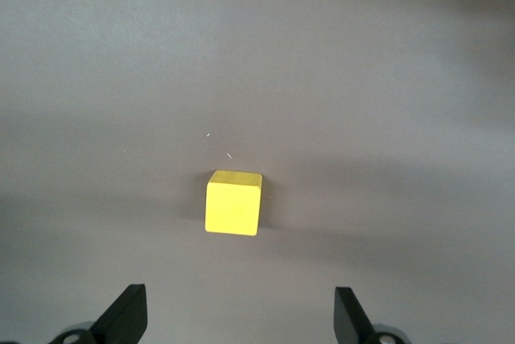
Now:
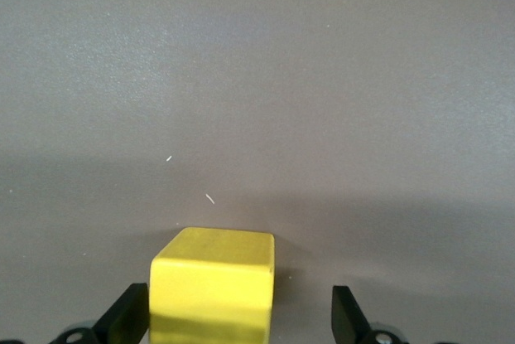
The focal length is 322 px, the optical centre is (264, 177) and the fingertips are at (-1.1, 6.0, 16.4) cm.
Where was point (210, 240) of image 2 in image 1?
[231, 176]
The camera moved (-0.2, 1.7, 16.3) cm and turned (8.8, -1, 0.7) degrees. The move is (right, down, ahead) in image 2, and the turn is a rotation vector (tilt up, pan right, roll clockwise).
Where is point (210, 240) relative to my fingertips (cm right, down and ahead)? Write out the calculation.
In image 1: (231, 176)
Lens distortion: small, but the point shifts too little to triangulate reliably
Depth by eye ≈ 15.6 cm
Right of the camera = (x - centre x) · depth / focal length = (210 - 264) · 15.6 / 322 = -2.6 cm
Down from the camera = (y - centre y) · depth / focal length = (240 - 177) · 15.6 / 322 = 3.1 cm
From the fingertips = (right, down, depth) - fingertips = (-2.6, 3.1, 15.6) - (-1.1, 6.0, 16.4) = (-1.5, -2.9, -0.8) cm
Between the fingers? no
